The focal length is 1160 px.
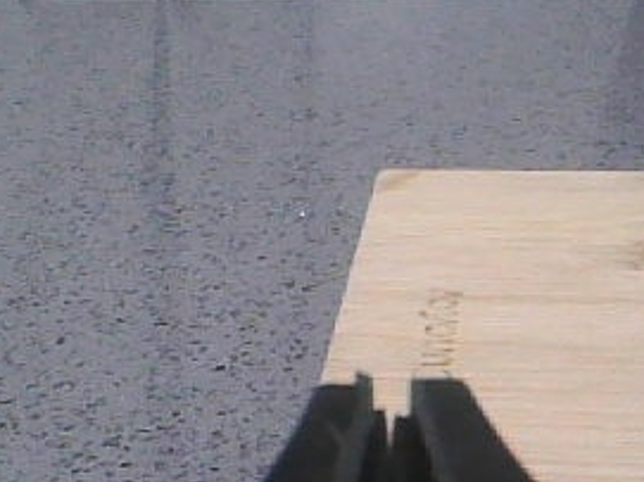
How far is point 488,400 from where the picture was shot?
260 millimetres

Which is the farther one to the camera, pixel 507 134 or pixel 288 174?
pixel 507 134

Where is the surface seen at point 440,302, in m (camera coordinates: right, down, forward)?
(0.031, 0.016, 0.302)

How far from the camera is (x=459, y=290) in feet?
1.006

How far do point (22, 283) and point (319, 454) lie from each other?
274mm

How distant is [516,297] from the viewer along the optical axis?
301 millimetres

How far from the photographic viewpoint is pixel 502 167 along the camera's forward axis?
0.430 metres

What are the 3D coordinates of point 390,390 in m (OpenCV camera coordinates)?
(0.016, 0.034, 0.267)

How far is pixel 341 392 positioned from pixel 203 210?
29.3 centimetres

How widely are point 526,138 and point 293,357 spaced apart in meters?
0.184

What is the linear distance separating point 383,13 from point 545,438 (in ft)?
1.445

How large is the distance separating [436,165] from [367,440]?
13.14 inches

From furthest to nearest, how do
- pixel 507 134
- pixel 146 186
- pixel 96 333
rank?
pixel 507 134
pixel 146 186
pixel 96 333

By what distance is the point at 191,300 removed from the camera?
13.54 inches

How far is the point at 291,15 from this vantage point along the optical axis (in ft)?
2.149

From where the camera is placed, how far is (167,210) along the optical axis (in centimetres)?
40.9

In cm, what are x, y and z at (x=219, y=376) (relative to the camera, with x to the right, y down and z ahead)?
(-2.6, 3.5, 30.4)

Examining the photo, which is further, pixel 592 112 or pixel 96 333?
pixel 592 112

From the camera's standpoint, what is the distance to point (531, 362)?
273 mm

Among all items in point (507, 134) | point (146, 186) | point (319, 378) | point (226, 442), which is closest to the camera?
point (226, 442)

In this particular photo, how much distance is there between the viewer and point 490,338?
11.15 inches

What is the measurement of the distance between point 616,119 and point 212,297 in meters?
0.207

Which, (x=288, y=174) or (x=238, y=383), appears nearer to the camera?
(x=238, y=383)
